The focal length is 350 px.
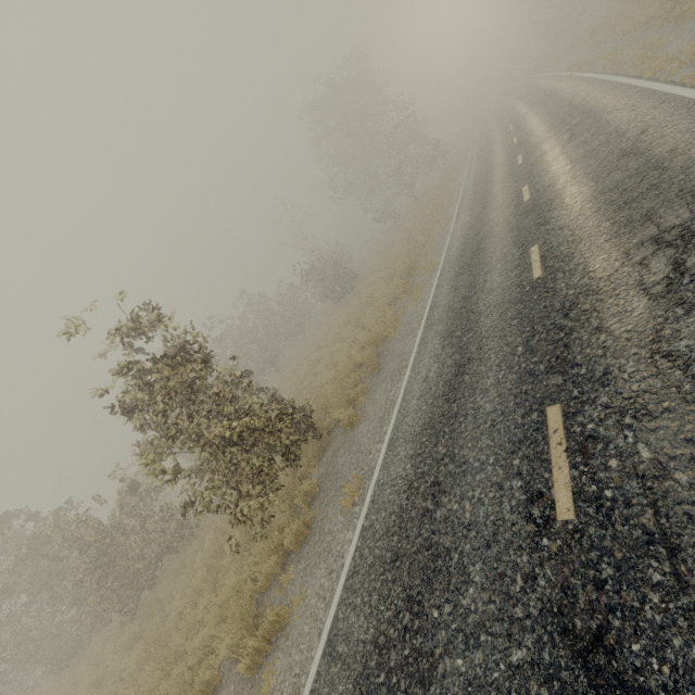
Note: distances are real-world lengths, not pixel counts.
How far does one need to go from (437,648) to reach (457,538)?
1.11 metres

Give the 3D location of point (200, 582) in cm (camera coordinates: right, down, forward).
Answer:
(-418, 668, 988)

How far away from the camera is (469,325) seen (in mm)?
7867

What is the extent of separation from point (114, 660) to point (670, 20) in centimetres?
3000

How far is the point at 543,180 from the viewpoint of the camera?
1057 cm

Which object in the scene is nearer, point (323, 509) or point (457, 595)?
point (457, 595)

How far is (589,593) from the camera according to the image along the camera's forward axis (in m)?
2.85

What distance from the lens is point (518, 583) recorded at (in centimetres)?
333

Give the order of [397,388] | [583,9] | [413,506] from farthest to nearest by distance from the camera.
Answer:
[583,9], [397,388], [413,506]

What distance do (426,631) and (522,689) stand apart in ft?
3.82

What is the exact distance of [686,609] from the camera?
7.82ft

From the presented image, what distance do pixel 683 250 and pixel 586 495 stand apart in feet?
12.0

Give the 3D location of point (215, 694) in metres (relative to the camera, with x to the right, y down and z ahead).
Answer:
(-2.40, 6.30, 6.31)

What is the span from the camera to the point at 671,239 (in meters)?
4.88

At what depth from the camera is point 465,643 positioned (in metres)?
3.34

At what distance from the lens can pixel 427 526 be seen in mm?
4762

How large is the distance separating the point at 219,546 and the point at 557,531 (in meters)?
11.3

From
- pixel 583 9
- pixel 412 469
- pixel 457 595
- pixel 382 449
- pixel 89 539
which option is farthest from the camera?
pixel 583 9

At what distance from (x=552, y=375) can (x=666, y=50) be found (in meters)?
13.5

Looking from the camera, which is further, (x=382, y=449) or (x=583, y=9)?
(x=583, y=9)

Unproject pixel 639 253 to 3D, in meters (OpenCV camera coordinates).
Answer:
(4.34, -1.40, 5.17)

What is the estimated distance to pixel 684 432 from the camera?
10.2ft
